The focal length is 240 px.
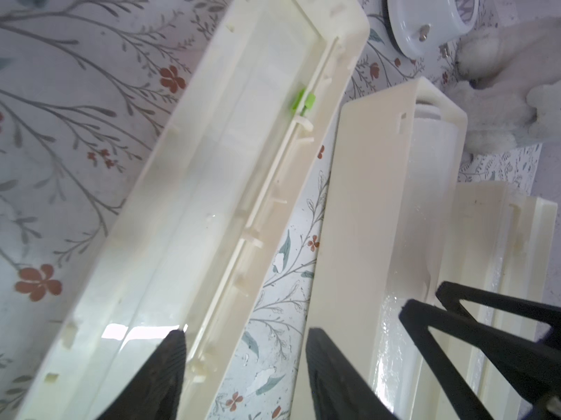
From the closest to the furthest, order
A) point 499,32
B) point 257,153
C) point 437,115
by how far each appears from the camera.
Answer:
1. point 257,153
2. point 437,115
3. point 499,32

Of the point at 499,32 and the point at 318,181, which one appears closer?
the point at 318,181

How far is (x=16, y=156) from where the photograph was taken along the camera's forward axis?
0.312 feet

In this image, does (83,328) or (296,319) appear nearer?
(83,328)

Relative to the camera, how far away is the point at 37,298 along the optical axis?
105 millimetres

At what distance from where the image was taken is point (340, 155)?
8.53 inches

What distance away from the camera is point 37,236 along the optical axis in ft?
0.337

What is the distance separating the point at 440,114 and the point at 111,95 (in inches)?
9.14

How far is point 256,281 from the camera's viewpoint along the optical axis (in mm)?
156

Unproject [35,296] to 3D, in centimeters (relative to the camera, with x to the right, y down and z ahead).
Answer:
(-12.4, 4.2, 10.5)

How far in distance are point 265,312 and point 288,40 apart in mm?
197

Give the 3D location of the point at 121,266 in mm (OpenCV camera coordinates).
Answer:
(-92, 30, 125)

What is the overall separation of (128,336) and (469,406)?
18.4cm

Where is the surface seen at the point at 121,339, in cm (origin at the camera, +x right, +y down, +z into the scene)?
(-9.4, 7.2, 12.9)

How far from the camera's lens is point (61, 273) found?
0.360 feet

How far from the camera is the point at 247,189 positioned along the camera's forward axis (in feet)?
0.548

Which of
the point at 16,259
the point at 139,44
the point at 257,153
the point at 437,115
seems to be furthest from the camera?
the point at 437,115

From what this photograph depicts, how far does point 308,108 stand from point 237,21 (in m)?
0.073

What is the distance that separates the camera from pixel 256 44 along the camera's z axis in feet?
0.513

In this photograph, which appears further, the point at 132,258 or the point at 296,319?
the point at 296,319

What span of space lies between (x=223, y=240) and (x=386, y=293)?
118 millimetres

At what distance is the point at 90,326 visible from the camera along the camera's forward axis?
4.69 inches

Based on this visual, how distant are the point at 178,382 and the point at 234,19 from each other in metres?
0.185
